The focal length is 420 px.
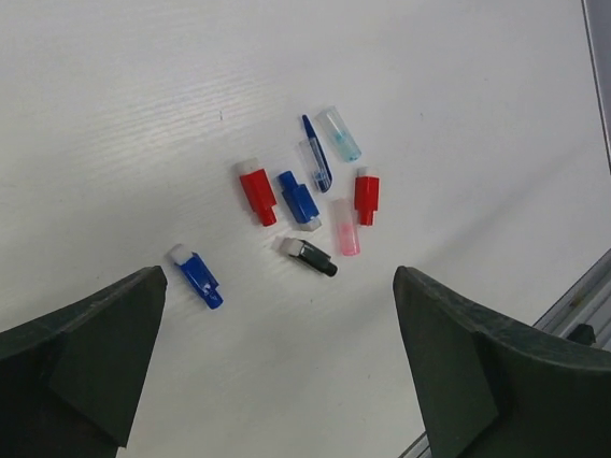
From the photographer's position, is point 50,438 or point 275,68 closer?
point 50,438

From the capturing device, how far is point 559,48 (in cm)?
43.3

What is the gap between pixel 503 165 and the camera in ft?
1.28

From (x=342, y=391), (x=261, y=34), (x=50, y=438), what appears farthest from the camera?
(x=342, y=391)

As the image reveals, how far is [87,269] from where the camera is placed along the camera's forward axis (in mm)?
205

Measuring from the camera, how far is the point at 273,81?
0.840 feet

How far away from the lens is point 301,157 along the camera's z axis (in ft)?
0.88

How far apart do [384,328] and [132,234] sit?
0.19 m

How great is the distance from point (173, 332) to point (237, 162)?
0.337ft

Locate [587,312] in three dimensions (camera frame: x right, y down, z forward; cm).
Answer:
(32.3, 9.6, 48.5)

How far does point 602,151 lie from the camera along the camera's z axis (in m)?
0.50

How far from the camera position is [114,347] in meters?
0.11

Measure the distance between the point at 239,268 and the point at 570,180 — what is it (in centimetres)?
39.3

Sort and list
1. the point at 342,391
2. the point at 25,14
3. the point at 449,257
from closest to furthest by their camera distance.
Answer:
the point at 25,14 < the point at 342,391 < the point at 449,257

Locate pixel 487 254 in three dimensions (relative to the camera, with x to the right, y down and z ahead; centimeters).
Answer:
(16.5, 2.3, 38.3)

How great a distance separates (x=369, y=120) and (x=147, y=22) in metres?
0.15

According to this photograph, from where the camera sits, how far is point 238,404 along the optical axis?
253mm

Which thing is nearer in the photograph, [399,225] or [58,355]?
[58,355]

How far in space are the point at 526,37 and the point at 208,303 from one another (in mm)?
384

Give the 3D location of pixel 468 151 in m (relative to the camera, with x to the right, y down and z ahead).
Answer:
(0.138, -0.066, 0.360)

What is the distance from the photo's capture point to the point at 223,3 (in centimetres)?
23.6

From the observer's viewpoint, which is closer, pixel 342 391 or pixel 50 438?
pixel 50 438

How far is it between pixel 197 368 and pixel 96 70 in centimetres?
16.7
